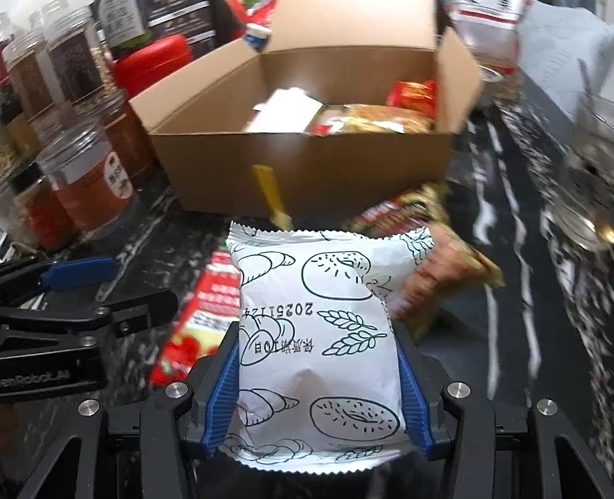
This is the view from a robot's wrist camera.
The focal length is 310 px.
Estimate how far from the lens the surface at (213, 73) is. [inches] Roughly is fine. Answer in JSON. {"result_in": 12}
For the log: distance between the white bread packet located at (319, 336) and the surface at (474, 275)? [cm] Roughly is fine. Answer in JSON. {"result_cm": 10}
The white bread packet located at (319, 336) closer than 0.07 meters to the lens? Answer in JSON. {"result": false}
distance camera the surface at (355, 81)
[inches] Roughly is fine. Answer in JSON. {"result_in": 14}
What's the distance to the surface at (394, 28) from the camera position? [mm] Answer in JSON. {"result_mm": 307}
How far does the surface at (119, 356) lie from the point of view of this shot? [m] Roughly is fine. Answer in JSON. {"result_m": 0.19}
